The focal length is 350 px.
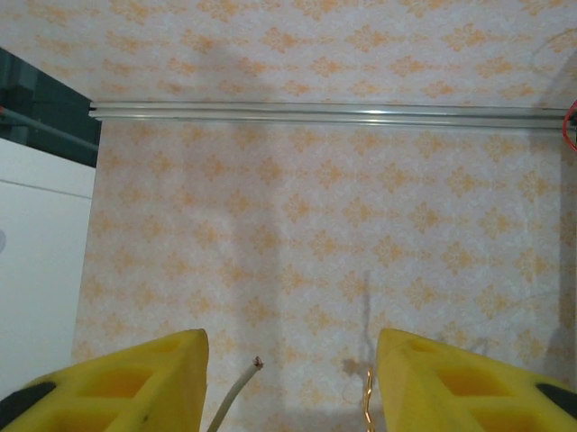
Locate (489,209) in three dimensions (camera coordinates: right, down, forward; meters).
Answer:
(0.362, -0.007, 0.643)

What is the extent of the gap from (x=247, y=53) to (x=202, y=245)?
0.385 metres

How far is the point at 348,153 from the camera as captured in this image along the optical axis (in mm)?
697

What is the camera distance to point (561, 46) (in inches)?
17.60

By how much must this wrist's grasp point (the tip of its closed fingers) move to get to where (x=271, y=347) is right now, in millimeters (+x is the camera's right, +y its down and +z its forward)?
(-40, 228, 591)

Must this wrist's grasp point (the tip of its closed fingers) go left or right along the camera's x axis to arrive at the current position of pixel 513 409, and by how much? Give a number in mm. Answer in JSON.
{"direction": "right", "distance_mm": 36}

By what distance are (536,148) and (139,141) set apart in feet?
2.626

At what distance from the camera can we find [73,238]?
201.9 centimetres

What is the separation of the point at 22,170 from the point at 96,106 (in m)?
1.355

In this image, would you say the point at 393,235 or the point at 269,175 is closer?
the point at 393,235

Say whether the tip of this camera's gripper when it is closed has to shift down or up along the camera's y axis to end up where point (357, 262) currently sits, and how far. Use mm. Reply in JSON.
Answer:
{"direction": "down", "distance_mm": 59}

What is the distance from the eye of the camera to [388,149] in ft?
2.246

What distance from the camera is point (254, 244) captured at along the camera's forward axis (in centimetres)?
71.1

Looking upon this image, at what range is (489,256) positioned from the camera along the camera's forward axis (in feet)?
2.081

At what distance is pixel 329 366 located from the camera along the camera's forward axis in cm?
66.3

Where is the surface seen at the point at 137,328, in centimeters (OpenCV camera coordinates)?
(-32.5, 24.2, 73.5)

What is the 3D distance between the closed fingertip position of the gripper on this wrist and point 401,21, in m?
0.452

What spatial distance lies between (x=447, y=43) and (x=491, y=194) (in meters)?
0.308

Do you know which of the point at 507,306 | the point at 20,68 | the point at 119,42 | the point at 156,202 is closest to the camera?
the point at 119,42

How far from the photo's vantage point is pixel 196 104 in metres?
0.730

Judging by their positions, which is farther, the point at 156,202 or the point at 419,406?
the point at 156,202

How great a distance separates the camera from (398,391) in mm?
77

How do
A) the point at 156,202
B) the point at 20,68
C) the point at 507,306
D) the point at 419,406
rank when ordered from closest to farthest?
the point at 419,406, the point at 507,306, the point at 156,202, the point at 20,68

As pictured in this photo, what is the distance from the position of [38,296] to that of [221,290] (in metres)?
1.614

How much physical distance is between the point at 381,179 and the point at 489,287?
0.274 meters

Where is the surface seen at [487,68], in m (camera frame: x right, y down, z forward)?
(0.287, -0.212, 0.513)

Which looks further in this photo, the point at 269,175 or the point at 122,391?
the point at 269,175
